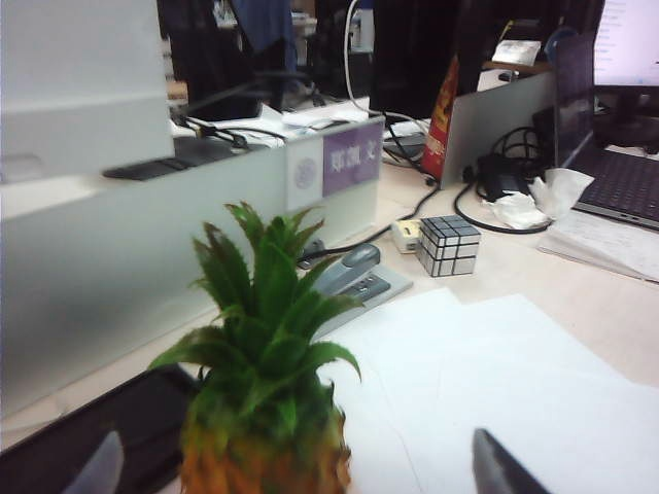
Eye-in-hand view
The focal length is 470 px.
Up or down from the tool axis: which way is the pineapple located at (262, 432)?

down

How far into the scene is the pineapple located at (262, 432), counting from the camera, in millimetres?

235

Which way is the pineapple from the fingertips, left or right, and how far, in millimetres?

30 to the left

